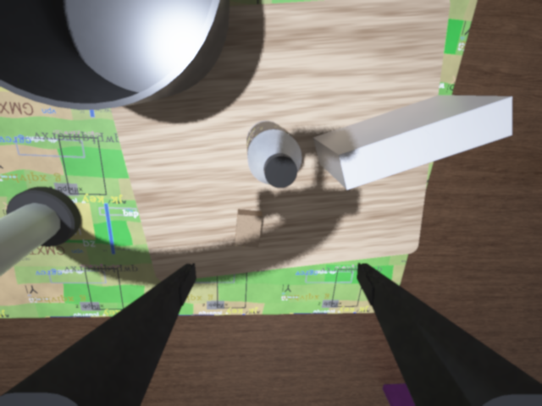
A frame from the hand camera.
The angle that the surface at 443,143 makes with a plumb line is 90°.
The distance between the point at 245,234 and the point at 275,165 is 214 millimeters.
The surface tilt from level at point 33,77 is 89°.
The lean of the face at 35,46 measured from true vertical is 2°.
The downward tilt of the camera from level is 68°.
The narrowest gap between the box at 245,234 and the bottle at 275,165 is 82 millimeters.
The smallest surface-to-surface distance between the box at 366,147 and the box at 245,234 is 117 millimeters.
